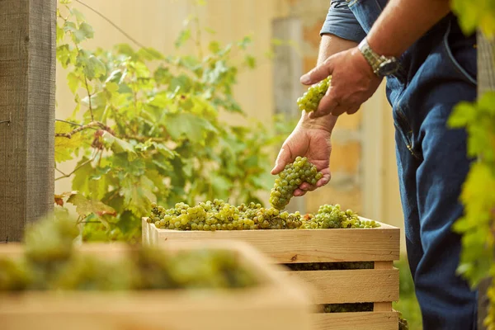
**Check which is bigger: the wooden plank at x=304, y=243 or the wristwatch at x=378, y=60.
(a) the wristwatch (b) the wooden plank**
(b) the wooden plank

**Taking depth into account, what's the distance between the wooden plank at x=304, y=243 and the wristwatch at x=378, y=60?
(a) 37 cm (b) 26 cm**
(a) 37 cm

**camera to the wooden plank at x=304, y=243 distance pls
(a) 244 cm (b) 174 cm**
(b) 174 cm

